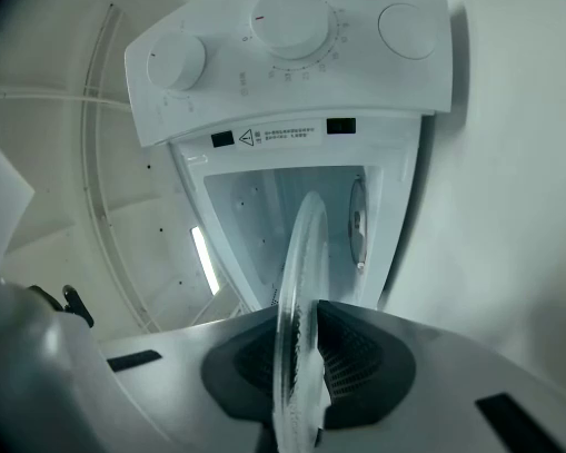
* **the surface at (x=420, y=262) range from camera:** 0.137 m
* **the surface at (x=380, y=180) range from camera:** 0.125 m
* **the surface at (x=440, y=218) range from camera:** 0.104 m
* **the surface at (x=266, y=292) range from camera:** 0.325 m
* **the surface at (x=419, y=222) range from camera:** 0.137 m
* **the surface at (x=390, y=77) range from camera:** 0.060 m
